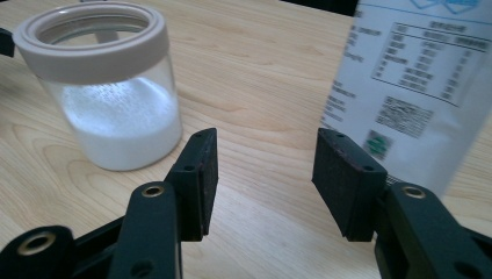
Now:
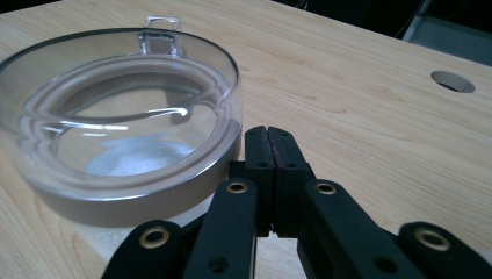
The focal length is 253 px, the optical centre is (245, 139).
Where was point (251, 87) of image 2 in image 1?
[195, 51]
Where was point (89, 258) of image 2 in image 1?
[56, 159]
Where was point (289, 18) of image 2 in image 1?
[237, 0]
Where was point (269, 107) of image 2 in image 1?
[208, 63]
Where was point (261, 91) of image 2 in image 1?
[203, 53]
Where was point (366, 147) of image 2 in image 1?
[283, 85]
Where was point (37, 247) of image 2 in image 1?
[16, 155]
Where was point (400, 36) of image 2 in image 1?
hidden
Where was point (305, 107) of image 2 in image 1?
[239, 62]
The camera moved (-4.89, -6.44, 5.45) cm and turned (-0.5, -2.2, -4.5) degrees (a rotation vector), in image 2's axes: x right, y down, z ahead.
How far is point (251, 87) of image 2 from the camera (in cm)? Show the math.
Match in image 1: (195, 51)
Lens distortion: small
Corrected for the turn = (195, 51) rotated by (0.5, 2.2, 4.5) degrees = (212, 46)
Disparity in y = 46 − 87 = -41 px
Pixels from centre = 46 − 139 = -93 px
Depth = (focal length × move down − pixels from centre × move ahead) ÷ disparity = (253 × (-6.44) − (-93) × 5.45) ÷ (-41) = (-1629.32 − (-506.85)) ÷ (-41) = -1122.47 ÷ (-41) = 27.4 cm
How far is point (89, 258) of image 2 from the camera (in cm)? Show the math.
Match in image 1: (56, 159)
Lens distortion: small
Corrected for the turn = (56, 159) rotated by (0.5, 2.2, 4.5) degrees = (70, 142)
Disparity in y = 142 − 258 = -116 px
Pixels from centre = 142 − 139 = 3 px
Depth = (focal length × move down − pixels from centre × move ahead) ÷ disparity = (253 × (-6.44) − 3 × 5.45) ÷ (-116) = (-1629.32 − 16.35) ÷ (-116) = -1645.67 ÷ (-116) = 14.2 cm
